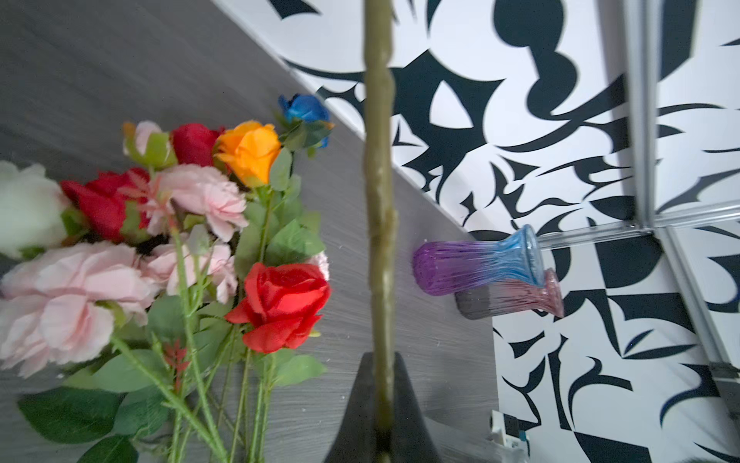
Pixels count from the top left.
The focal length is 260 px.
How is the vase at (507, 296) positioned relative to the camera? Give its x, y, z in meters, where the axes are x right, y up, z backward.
(0.294, -0.161, -0.593)
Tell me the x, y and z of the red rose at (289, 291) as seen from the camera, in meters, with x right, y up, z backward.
(-0.079, -0.057, -0.225)
